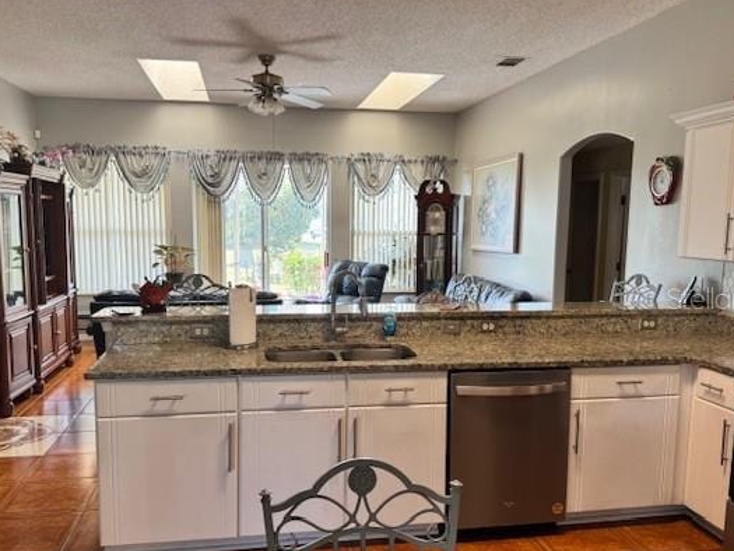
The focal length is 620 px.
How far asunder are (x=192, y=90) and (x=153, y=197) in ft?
4.47

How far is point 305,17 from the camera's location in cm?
424

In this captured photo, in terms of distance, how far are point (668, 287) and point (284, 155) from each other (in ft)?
15.8

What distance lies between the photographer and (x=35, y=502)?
324 cm

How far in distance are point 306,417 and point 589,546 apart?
1.47 metres

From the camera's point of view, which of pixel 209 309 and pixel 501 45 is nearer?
pixel 209 309

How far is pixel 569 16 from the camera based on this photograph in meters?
4.22

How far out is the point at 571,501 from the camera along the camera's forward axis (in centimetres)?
301

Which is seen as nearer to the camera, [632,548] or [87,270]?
[632,548]

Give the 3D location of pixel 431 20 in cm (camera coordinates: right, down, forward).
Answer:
(43, -172, 428)

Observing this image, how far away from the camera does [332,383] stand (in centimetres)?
276

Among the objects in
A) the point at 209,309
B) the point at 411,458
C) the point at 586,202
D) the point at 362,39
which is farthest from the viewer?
the point at 586,202

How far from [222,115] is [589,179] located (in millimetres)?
4302

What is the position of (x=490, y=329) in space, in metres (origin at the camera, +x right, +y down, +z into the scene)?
(0.68, 0.30, 3.47)

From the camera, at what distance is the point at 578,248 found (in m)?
7.20

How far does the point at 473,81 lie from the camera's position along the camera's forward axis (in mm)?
6187

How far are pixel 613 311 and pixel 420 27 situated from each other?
7.72 feet

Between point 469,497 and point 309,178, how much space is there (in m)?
5.43

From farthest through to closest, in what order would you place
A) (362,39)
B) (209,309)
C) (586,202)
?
(586,202)
(362,39)
(209,309)

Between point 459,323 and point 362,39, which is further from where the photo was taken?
point 362,39

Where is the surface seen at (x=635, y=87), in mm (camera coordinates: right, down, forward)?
(1875, -1312, 4464)

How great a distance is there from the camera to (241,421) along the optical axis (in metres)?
2.70

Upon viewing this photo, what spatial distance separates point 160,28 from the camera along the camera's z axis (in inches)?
175
